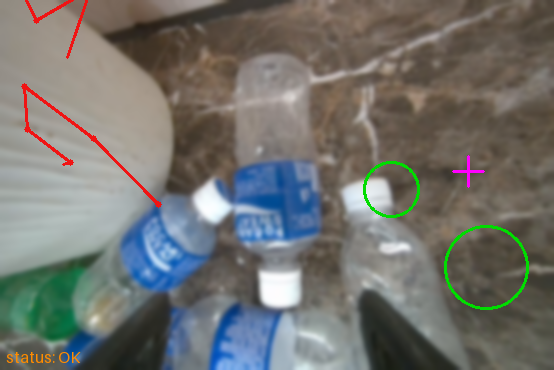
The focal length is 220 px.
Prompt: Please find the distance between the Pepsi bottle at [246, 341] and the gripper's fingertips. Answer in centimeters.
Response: 7.2

